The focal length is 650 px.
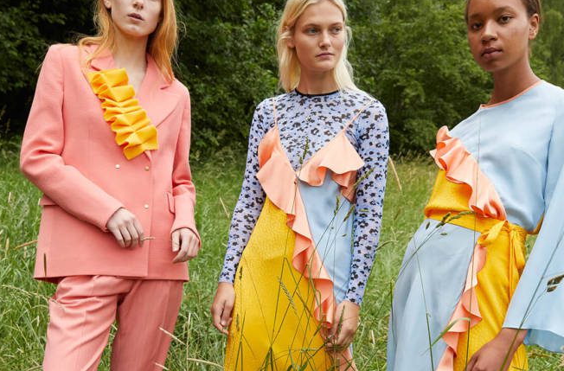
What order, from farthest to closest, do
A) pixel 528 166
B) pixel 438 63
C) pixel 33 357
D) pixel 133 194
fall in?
pixel 438 63 > pixel 33 357 > pixel 133 194 > pixel 528 166

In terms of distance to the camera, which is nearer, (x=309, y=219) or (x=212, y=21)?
(x=309, y=219)

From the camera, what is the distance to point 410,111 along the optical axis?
23.3 meters

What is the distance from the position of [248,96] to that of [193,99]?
1239 millimetres

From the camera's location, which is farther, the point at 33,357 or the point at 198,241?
the point at 33,357

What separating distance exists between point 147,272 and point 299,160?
627 millimetres

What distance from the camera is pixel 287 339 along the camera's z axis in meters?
2.14

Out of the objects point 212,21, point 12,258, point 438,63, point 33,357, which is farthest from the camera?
point 438,63

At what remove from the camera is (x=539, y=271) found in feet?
5.57

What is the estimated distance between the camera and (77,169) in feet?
6.79

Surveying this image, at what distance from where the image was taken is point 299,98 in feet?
7.84

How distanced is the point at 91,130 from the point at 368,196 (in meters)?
0.94

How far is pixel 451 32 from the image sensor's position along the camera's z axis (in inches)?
888

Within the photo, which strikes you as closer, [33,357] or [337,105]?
[337,105]

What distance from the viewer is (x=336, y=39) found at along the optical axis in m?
2.29

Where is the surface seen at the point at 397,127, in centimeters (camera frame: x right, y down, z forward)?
(426, -214, 2380)

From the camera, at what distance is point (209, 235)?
506 cm

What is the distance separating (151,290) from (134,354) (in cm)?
22

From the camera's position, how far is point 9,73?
10408mm

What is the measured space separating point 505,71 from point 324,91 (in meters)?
0.66

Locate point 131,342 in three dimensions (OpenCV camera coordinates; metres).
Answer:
(-0.50, 0.52, 2.14)

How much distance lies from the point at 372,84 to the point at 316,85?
13.1 metres

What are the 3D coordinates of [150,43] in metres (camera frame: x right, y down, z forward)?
(-0.48, -0.52, 2.37)
